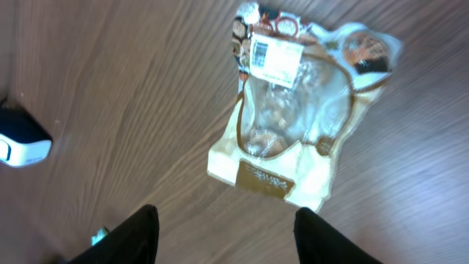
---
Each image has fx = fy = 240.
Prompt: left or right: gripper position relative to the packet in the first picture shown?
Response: left

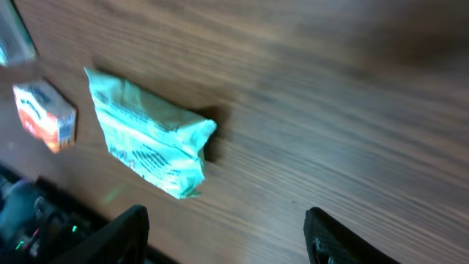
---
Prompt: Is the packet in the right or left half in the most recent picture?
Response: left

